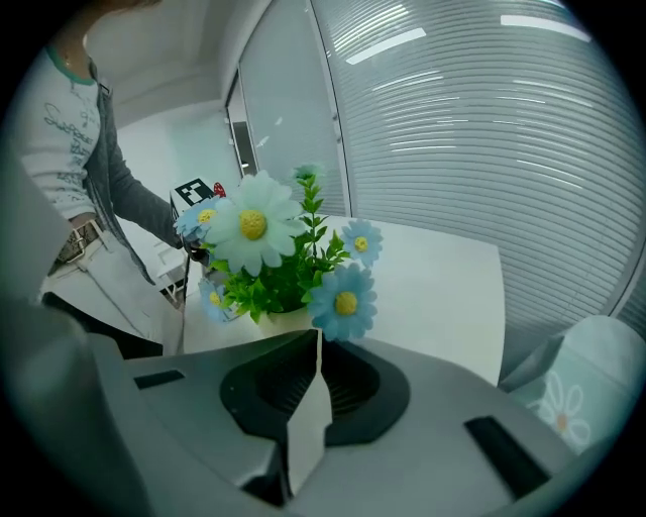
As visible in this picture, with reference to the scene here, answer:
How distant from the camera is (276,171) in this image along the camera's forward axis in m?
1.09

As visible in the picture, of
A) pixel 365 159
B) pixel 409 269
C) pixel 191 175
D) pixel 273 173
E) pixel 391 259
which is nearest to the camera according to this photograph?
pixel 409 269

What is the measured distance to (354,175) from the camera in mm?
617

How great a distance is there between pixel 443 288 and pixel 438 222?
0.35m

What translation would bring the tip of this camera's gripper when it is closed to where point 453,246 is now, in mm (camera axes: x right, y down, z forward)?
(311, -76, 185)

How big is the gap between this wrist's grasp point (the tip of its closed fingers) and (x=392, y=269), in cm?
21.1

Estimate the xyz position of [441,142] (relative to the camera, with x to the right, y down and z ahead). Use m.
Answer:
(0.347, -0.334, 0.317)

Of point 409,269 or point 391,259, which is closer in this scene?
point 409,269

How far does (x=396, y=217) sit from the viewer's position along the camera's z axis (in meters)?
0.56

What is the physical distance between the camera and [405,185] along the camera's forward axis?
1.553 ft

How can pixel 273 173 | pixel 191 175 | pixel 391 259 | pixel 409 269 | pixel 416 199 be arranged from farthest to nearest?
pixel 191 175
pixel 273 173
pixel 416 199
pixel 391 259
pixel 409 269

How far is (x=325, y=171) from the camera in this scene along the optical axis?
71.4cm

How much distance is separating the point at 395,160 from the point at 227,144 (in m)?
2.47

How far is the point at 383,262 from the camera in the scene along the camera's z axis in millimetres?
291

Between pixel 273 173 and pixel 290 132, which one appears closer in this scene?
pixel 290 132

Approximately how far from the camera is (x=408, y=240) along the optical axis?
35.3cm

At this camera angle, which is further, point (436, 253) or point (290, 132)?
point (290, 132)

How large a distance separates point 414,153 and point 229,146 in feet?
8.27

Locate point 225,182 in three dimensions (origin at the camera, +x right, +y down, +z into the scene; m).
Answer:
(-1.447, -1.110, 1.918)

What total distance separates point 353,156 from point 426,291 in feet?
1.99

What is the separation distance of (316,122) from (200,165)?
82.02 inches

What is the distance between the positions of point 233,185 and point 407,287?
258.5 centimetres

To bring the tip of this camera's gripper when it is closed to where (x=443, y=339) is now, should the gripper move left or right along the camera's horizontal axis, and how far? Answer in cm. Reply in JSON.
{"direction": "right", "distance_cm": 14.5}

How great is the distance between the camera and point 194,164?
156.5cm

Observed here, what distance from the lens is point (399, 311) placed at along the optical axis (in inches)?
7.29

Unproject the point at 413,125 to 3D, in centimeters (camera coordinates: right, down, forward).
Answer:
(28.4, -41.2, 34.9)
